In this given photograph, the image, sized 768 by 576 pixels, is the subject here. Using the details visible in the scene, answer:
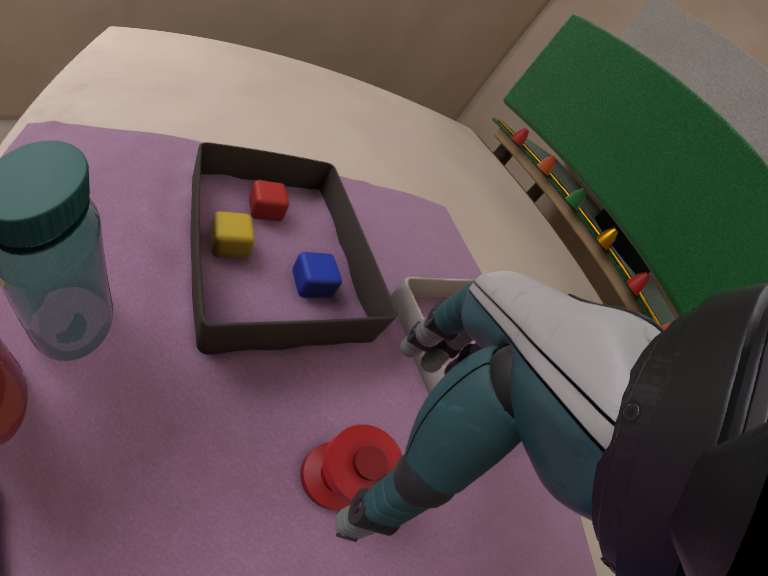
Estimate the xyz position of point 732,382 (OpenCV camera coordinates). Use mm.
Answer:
(43, 12, 26)

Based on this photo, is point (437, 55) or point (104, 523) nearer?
point (104, 523)

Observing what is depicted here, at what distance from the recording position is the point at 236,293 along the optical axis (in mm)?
252

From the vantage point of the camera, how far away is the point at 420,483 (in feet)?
0.31

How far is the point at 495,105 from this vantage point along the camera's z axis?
5.794 ft

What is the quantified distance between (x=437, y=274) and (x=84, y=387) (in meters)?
0.37

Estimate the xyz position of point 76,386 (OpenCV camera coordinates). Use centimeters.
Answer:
(-19.2, 6.2, 14.9)

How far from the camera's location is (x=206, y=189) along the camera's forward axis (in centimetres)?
29.6

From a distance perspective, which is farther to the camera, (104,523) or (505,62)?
(505,62)

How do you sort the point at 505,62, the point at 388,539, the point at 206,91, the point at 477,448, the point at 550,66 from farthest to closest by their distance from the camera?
the point at 505,62
the point at 550,66
the point at 206,91
the point at 388,539
the point at 477,448

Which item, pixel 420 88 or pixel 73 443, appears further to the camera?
pixel 420 88

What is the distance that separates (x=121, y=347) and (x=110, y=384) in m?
0.03

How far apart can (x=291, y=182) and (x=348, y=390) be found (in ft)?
0.77

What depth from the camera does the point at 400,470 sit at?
10.1 cm

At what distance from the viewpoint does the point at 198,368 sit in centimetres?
20.3

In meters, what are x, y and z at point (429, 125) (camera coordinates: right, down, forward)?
(0.117, -0.417, 0.816)

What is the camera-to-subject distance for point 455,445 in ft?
0.28

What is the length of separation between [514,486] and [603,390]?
0.29m

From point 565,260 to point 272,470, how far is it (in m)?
0.76

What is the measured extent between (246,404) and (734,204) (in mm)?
937

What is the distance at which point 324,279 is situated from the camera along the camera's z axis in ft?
0.90

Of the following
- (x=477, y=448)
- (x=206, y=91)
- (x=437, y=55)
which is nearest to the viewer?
(x=477, y=448)

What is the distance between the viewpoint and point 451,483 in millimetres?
88
